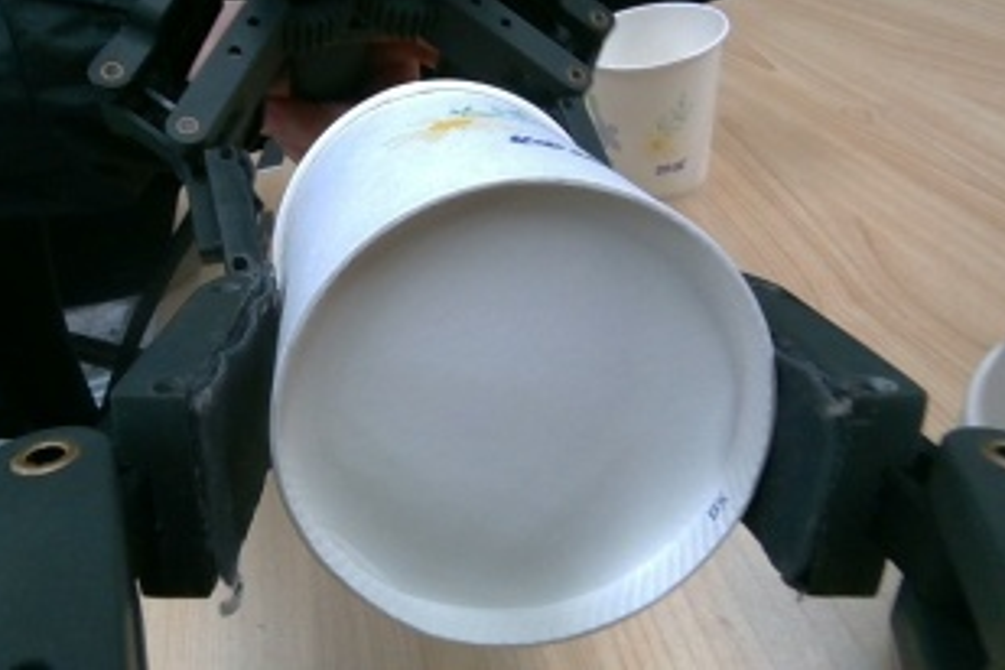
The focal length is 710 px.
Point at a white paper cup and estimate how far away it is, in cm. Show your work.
Position in the image: (525, 378)
Edges: (342, 577), (633, 189)
Size in the image = √((633 - 342)² + (577 - 189)²) = 485 px
True size ≈ 5.1 cm
Depth = focal length · true size / size in the image = 710 · 5.1 / 485 = 7.5 cm
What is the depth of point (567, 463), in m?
0.079
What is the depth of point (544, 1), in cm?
19.5
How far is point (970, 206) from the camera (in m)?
0.309
